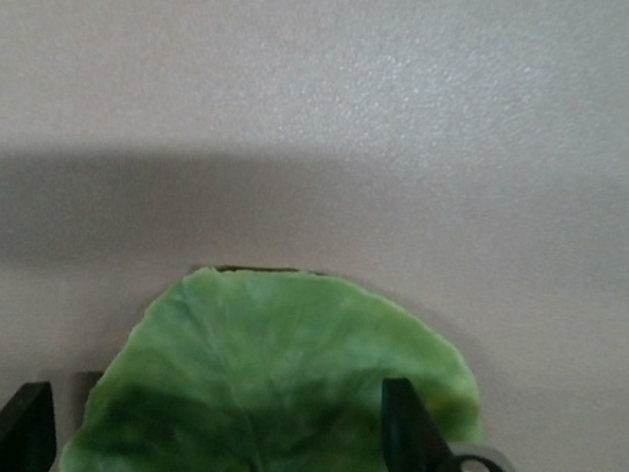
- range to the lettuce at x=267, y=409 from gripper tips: 2.8 centimeters
